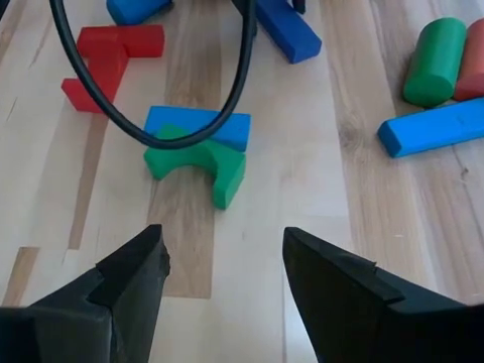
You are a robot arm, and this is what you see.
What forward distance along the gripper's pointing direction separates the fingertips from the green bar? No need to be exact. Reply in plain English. Roughly 0.14 metres.
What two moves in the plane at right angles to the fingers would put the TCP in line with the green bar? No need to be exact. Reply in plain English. The move is 0.15 metres right and 0.04 metres up.
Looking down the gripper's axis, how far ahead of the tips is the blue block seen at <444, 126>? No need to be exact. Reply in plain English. 0.12 metres along the approach axis.
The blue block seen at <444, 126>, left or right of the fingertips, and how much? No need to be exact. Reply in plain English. For the blue block seen at <444, 126>: 0.16 metres right.
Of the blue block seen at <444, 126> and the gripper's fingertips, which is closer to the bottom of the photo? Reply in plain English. The gripper's fingertips are closer to the bottom edge than the blue block seen at <444, 126>.
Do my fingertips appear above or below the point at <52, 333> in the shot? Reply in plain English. The fingertips appear above the point at <52, 333> in the shot.
